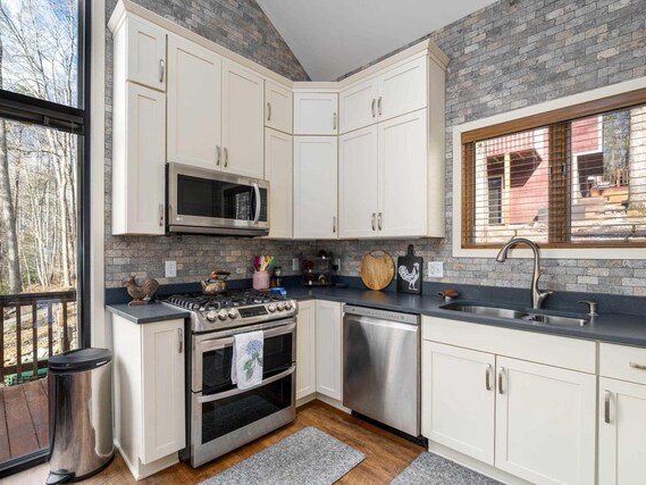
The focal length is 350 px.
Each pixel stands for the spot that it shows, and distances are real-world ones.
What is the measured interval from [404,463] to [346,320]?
96 centimetres

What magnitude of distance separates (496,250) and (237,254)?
208 centimetres

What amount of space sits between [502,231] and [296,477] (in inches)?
82.1

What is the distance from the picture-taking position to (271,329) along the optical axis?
7.80 ft

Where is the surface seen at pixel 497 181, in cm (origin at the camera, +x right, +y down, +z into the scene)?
(129, -45, 254)

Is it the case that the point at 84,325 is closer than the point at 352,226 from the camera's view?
Yes

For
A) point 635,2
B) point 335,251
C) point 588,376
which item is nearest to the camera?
point 588,376

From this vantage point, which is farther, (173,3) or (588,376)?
(173,3)

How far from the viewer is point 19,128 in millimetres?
2094

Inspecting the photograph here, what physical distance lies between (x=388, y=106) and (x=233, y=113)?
122 centimetres

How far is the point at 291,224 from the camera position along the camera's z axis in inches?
122

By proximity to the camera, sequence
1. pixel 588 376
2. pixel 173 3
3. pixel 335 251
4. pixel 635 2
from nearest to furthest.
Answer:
pixel 588 376
pixel 635 2
pixel 173 3
pixel 335 251

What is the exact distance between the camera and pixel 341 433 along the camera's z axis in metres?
2.42

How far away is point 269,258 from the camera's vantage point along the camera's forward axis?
10.3ft

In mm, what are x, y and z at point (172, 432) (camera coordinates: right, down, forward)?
(-865, 1089, 2021)

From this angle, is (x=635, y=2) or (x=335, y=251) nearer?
(x=635, y=2)

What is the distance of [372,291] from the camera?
308 cm

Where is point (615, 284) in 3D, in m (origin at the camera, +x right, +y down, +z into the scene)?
(1.71, 0.25, 2.00)

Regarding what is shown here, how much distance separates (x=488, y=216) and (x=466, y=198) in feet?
0.72

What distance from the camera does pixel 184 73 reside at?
7.89ft

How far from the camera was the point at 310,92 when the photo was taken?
3.13 metres

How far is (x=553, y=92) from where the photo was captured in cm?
225

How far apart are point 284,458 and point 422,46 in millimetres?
2947
